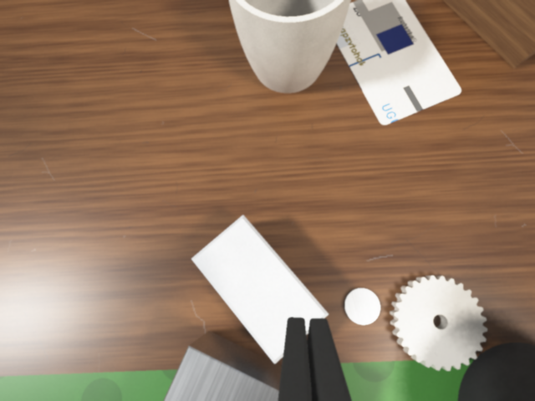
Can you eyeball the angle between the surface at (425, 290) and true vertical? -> about 90°
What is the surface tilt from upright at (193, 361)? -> about 90°
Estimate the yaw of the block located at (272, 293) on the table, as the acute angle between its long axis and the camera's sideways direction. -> about 49°
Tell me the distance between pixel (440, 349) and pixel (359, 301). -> about 43 millimetres
